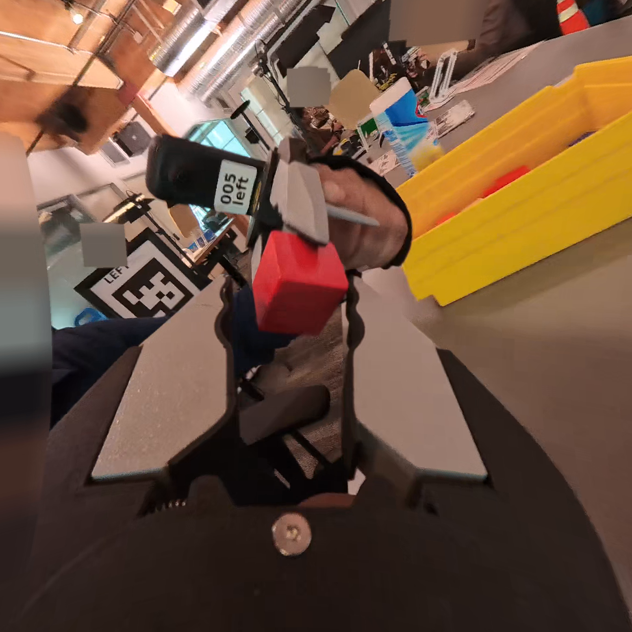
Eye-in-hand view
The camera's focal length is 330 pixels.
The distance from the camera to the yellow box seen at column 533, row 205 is 13 inches.
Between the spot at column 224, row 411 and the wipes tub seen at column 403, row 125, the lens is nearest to the spot at column 224, row 411.
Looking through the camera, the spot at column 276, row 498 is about 16 inches away.
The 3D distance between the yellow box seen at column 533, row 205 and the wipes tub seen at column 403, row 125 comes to 18 inches.
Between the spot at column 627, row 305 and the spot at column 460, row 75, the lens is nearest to the spot at column 627, row 305.
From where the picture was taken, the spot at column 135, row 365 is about 3 inches away.
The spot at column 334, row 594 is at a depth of 2 inches.
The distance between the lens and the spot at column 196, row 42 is 149 inches.
